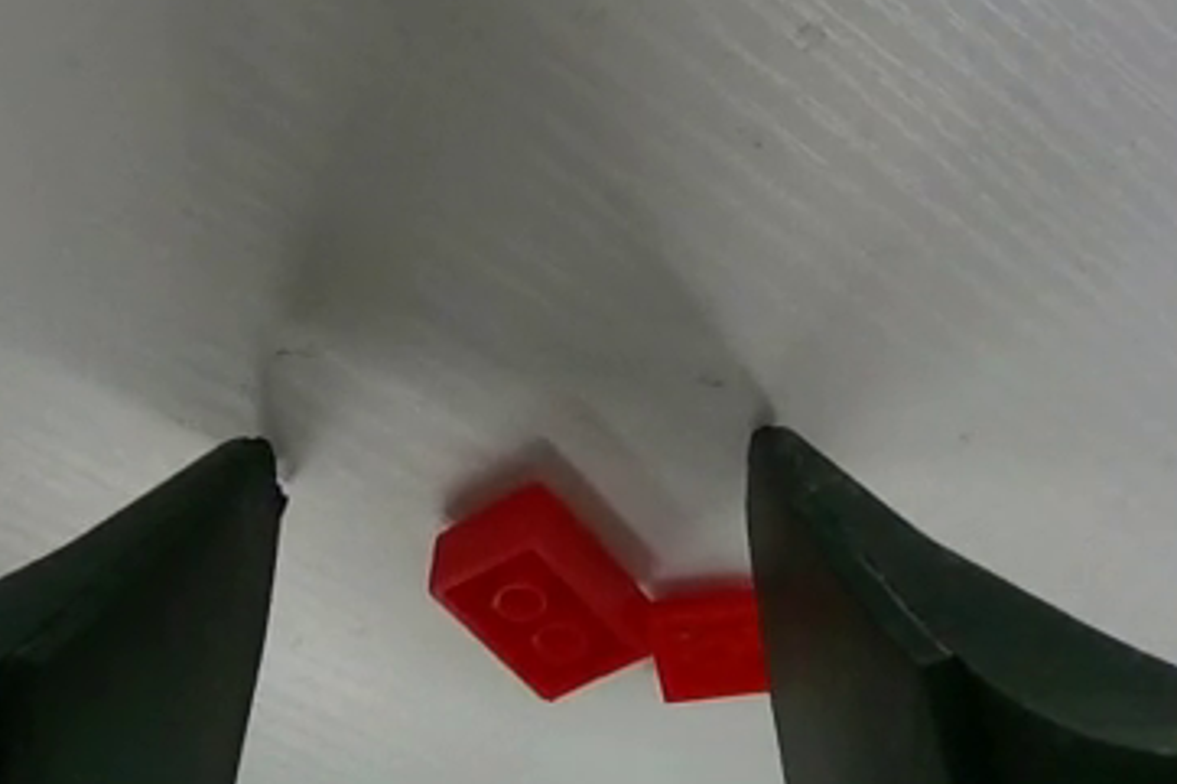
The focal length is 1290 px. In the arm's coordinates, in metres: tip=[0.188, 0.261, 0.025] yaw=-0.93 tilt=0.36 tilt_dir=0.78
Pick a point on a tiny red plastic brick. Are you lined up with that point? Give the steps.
Tiny red plastic brick: at (525, 577)
Where the gripper would land: (513, 445)
Error right in the image: about 0.002 m
Error up in the image: about -0.013 m
Image right, in the arm's axes = (cos(yaw), sin(yaw)) = (cos(-0.93), sin(-0.93)) = (0.598, -0.802)
Image up, in the arm's axes = (-sin(yaw), cos(yaw)) = (0.802, 0.598)
Move = error right * image right + error up * image up = 0.002 * (0.598, -0.802) + (-0.013) * (0.802, 0.598) = (-0.009, -0.009) m
New position = tip + move = (0.188, 0.261) + (-0.009, -0.009) = (0.179, 0.252) m
Distance to move = sqrt((-0.009)^2 + (-0.009)^2) = 0.013 m
Lined up (within 0.02 m)? 0.013 < 0.02, so yes
